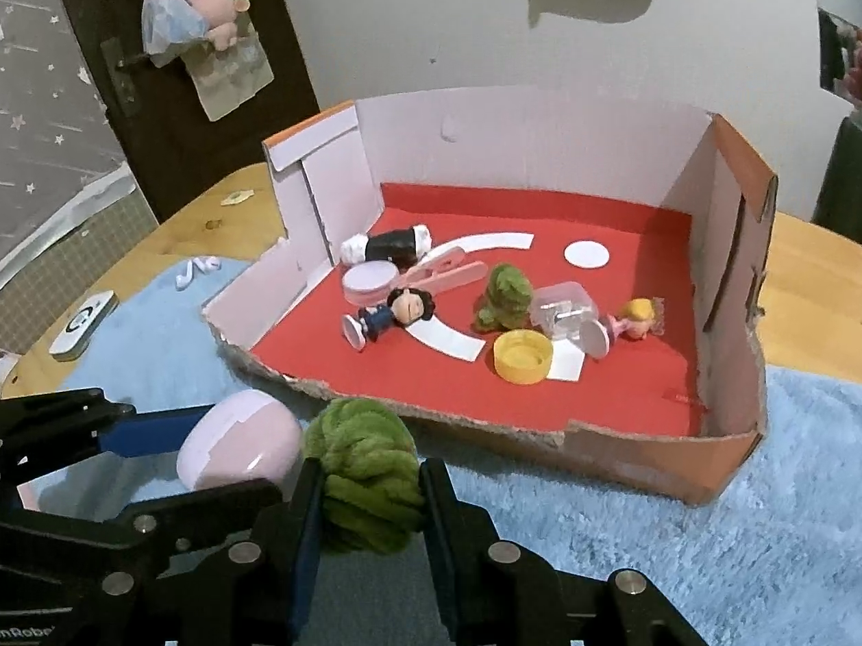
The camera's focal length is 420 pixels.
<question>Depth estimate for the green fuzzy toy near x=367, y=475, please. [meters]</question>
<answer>0.108 meters</answer>
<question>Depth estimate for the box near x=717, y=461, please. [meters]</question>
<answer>0.107 meters</answer>
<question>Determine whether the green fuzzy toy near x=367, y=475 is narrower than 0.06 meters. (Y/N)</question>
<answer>Y</answer>
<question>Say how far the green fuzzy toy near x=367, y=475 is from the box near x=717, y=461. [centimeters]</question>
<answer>12.1 centimeters</answer>
